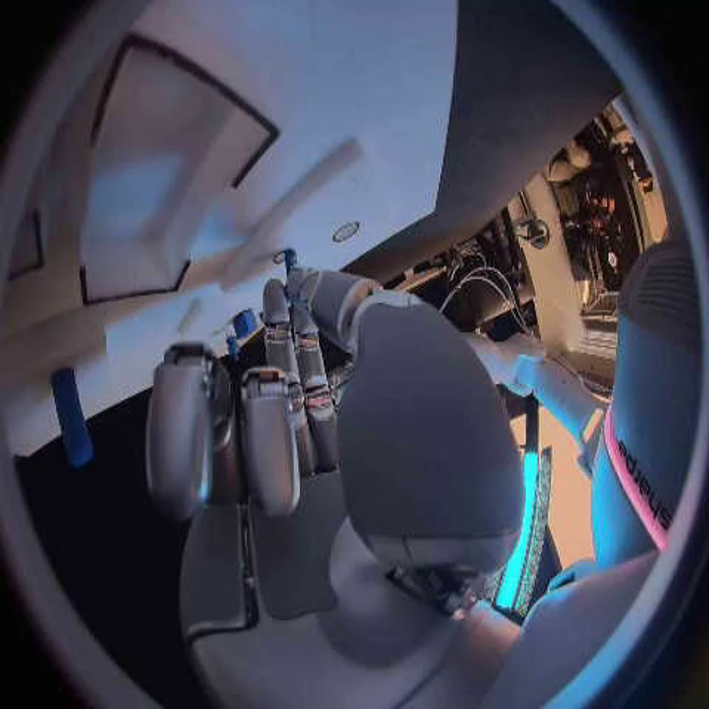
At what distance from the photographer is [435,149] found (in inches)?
3.75

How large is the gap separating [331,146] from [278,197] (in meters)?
0.031

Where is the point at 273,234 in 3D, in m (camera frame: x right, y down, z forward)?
(-0.042, -0.053, 0.098)

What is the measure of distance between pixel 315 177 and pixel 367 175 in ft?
0.108

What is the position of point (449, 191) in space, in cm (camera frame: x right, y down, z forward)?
(10.4, -13.6, 16.7)

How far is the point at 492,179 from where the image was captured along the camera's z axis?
0.549 feet

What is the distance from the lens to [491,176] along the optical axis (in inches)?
6.23

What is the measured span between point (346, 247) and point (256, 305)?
9.8 centimetres

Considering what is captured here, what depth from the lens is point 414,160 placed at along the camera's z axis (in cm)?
10.0

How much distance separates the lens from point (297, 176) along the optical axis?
7.4 cm

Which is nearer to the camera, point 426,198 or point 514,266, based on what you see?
point 426,198

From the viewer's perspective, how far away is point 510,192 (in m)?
0.227

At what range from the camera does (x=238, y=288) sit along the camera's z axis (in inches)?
5.25

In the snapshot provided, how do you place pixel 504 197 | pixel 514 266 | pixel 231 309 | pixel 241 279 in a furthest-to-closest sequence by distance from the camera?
pixel 514 266 → pixel 504 197 → pixel 231 309 → pixel 241 279

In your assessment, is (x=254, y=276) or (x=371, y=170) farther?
(x=254, y=276)

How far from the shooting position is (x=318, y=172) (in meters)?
0.078

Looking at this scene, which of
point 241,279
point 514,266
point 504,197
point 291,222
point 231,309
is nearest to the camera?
point 291,222

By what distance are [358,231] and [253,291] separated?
0.096 metres

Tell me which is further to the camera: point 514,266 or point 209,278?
point 514,266

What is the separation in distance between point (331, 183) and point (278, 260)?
0.059 m

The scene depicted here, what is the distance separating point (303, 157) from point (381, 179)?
0.060 metres

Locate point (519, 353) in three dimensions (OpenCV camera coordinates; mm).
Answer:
(407, 1, 378)

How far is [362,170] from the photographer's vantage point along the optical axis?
0.090 meters
